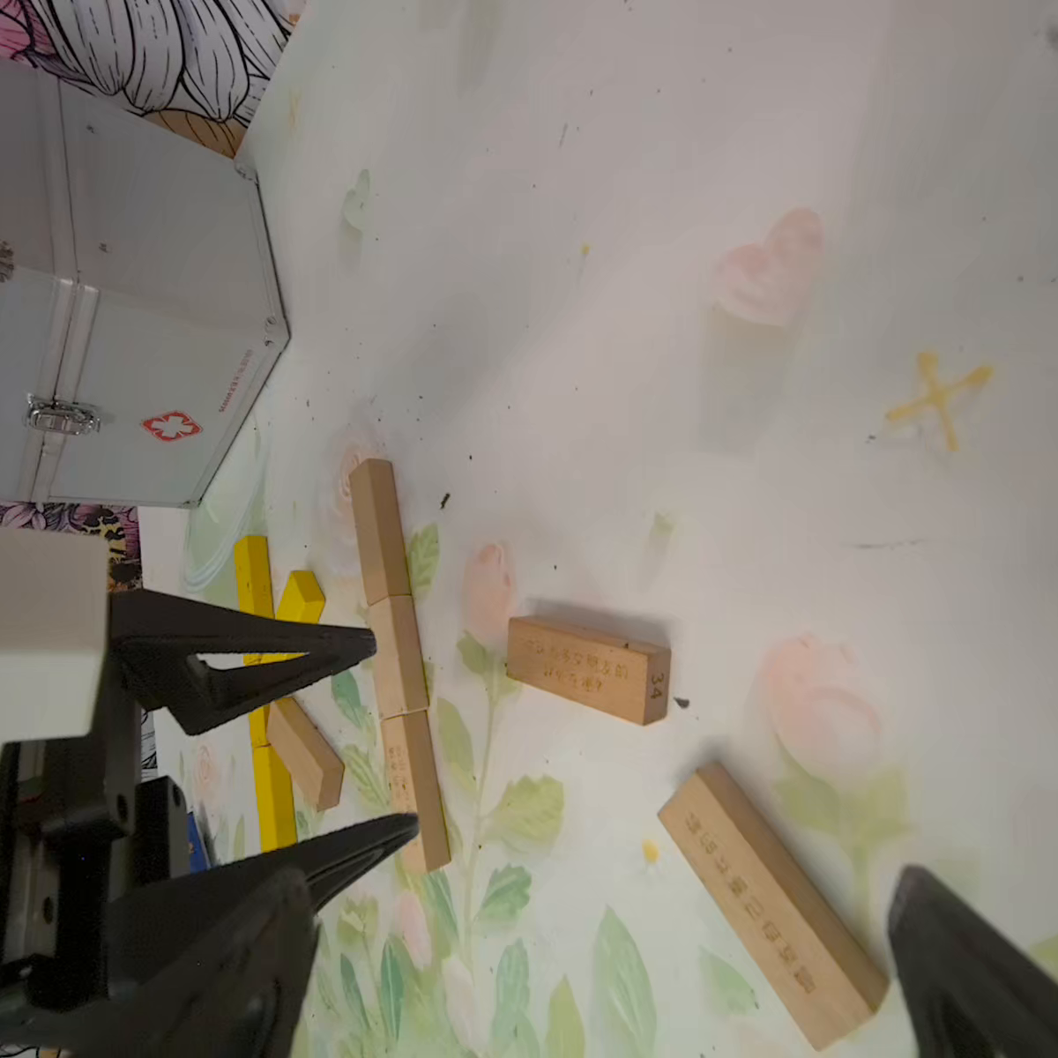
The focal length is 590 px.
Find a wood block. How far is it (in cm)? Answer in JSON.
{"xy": [828, 982], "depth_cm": 16.9}
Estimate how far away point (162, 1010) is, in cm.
6.6
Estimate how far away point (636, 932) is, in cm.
23.2
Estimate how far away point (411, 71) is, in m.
0.33
